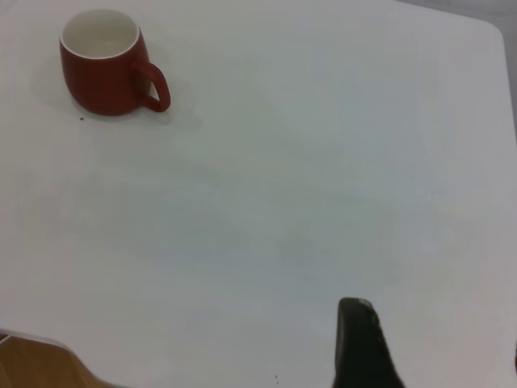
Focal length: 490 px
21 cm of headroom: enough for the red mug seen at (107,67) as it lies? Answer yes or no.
yes
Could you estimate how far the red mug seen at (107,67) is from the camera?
51.4 cm
